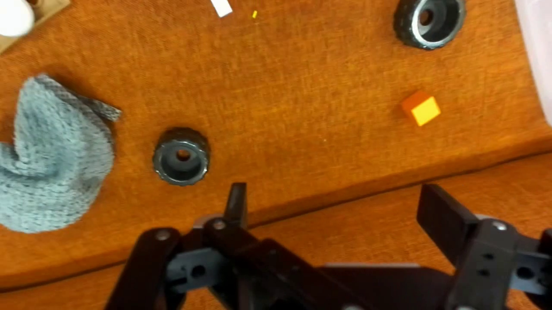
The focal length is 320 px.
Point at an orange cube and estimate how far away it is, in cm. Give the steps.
Position in the image: (422, 109)
Edge pixels: (412, 94), (430, 121)
Size in the image = sqrt((430 - 412)^2 + (121 - 94)^2) = 32 px
Physical size ≈ 3.7 cm
Depth = focal length * physical size / size in the image = 320 * 3.7 / 32 = 37.0 cm
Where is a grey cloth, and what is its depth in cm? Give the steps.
Position in the image: (55, 159)
Edge pixels: (26, 233), (78, 96)
Size in the image = sqrt((78 - 26)^2 + (233 - 96)^2) = 147 px
Physical size ≈ 14.3 cm
Depth = focal length * physical size / size in the image = 320 * 14.3 / 147 = 31.1 cm
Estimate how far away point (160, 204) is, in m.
0.38
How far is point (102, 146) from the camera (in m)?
0.31
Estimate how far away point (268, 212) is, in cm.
40.6
